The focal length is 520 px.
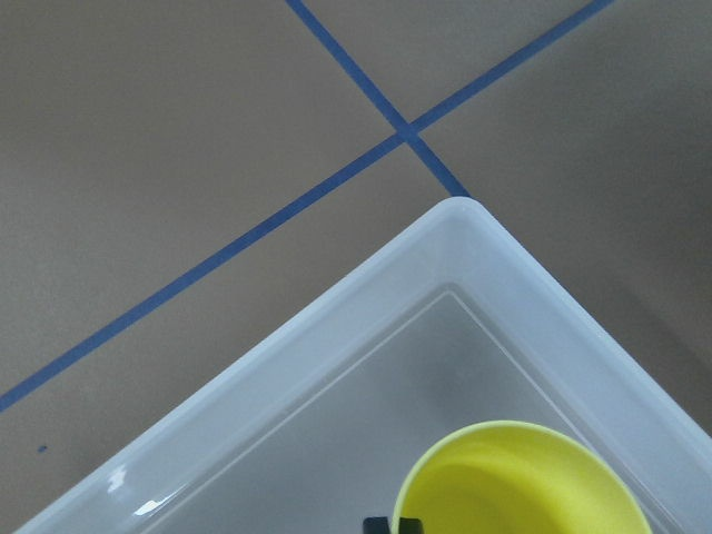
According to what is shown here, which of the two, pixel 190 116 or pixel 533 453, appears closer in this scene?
pixel 533 453

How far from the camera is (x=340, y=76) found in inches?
15.28

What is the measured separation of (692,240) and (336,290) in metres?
0.235

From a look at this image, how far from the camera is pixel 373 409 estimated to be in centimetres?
31.2

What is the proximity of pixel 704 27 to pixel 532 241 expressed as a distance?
0.675ft

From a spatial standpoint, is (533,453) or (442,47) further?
(442,47)

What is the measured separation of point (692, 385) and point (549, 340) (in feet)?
0.321

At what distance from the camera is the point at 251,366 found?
9.14 inches

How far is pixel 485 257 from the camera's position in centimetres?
26.7

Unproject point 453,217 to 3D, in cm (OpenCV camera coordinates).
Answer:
(4.6, -2.5, 24.7)

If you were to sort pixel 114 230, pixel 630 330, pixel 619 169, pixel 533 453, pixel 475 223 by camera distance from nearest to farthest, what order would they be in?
pixel 533 453 → pixel 475 223 → pixel 630 330 → pixel 619 169 → pixel 114 230

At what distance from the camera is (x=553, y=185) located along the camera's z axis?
1.122ft

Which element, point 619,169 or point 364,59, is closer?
point 619,169

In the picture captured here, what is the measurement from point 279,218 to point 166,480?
6.95 inches

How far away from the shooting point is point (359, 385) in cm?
31.8

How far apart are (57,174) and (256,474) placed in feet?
0.888

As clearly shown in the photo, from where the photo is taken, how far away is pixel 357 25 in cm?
40.1

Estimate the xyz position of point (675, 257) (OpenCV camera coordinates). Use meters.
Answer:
(0.197, -0.008, 0.318)

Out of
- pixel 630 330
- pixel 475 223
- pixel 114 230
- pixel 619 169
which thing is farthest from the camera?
pixel 114 230

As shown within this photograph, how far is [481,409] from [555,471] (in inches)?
4.04

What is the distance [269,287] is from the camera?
34.5 centimetres

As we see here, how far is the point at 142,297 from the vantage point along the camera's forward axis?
0.354 metres

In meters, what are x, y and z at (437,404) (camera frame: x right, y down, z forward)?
(0.048, 0.080, 0.309)
